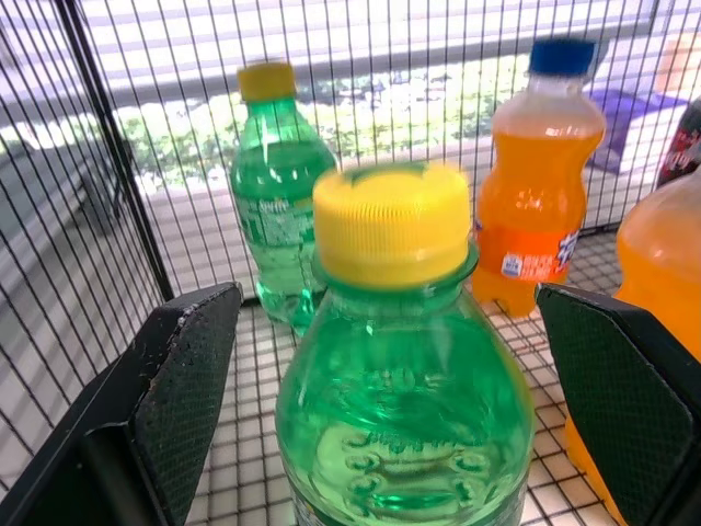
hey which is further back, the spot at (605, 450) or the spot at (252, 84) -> the spot at (252, 84)
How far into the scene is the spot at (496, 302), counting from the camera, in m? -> about 0.288 m
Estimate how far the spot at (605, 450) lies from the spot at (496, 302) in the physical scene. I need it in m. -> about 0.218 m
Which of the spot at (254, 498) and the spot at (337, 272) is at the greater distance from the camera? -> the spot at (254, 498)
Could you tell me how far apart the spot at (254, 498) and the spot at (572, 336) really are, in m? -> about 0.177 m
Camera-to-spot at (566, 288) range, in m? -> about 0.095 m
